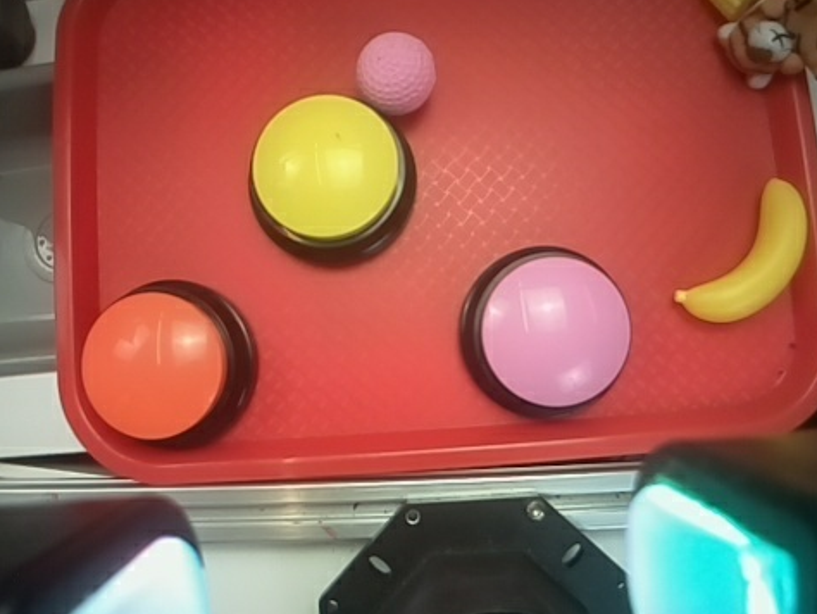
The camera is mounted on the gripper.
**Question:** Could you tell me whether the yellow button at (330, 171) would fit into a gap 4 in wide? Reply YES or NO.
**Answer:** YES

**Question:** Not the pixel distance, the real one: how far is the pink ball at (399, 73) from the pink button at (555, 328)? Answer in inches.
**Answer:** 5.8 in

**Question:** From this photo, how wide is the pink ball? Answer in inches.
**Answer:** 1.6 in

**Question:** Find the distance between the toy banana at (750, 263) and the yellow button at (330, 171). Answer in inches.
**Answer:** 8.6 in

